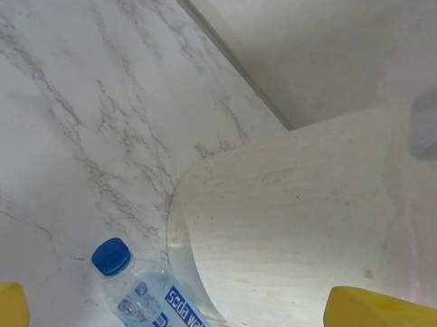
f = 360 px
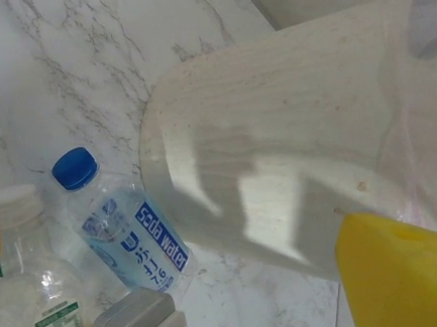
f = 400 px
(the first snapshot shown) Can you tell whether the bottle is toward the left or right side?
Left.

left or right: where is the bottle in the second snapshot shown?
Left.

